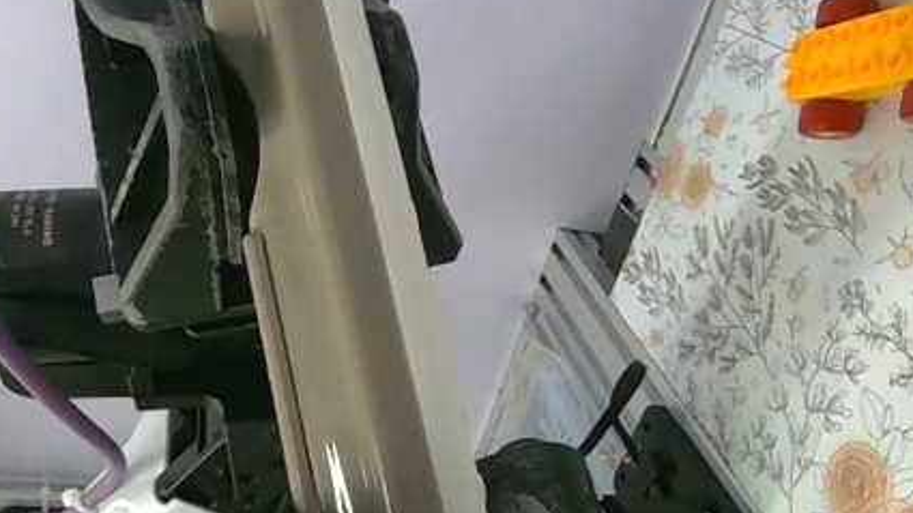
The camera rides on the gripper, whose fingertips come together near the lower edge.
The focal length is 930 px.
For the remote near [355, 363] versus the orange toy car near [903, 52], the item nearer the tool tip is the remote.
